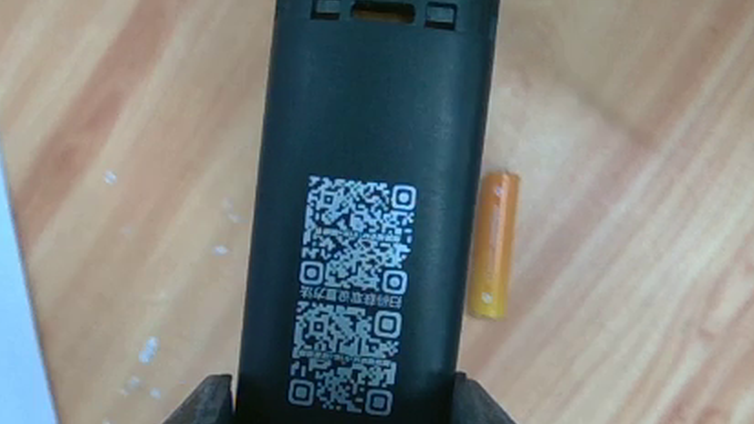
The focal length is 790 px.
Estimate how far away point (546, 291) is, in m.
0.238
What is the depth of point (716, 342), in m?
0.238
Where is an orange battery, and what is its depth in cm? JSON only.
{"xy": [499, 187], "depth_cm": 22.8}
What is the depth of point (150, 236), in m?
0.241
